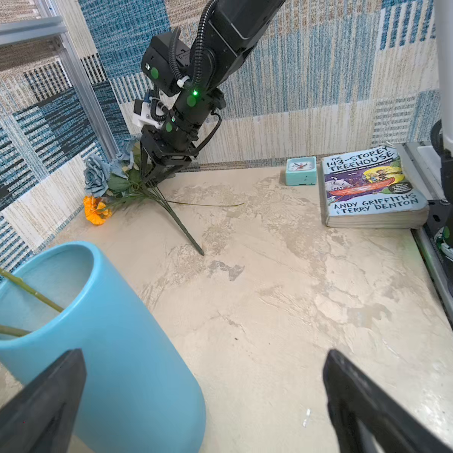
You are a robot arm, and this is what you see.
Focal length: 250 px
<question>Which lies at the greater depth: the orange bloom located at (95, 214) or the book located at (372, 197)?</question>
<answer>orange bloom</answer>
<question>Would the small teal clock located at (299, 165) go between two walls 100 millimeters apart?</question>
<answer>yep</answer>
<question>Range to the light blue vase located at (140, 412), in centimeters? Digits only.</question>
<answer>17.2</answer>
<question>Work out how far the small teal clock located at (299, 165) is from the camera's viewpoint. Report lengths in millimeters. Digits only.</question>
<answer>544</answer>
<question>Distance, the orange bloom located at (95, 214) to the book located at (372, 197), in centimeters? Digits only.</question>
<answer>55.8</answer>
